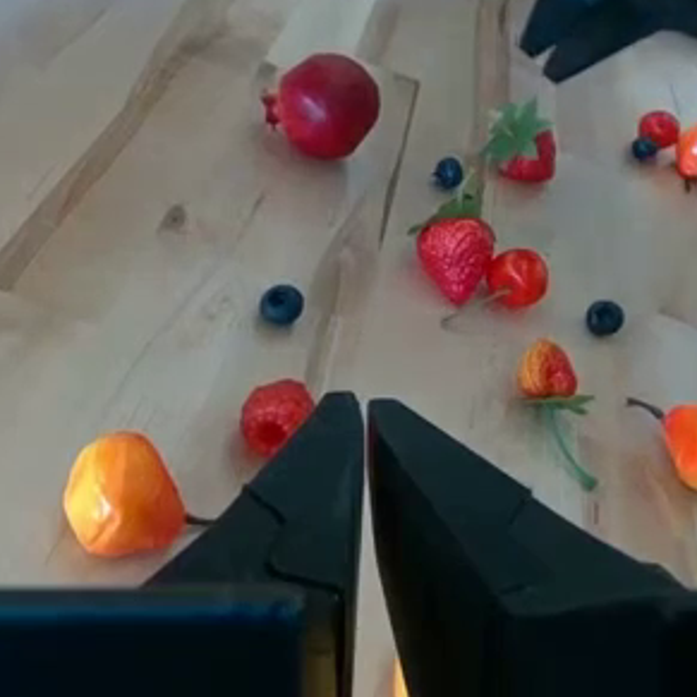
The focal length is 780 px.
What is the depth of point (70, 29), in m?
0.41
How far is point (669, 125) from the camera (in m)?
0.49
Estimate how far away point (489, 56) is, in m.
0.51
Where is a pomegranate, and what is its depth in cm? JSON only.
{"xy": [322, 106], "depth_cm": 36.1}
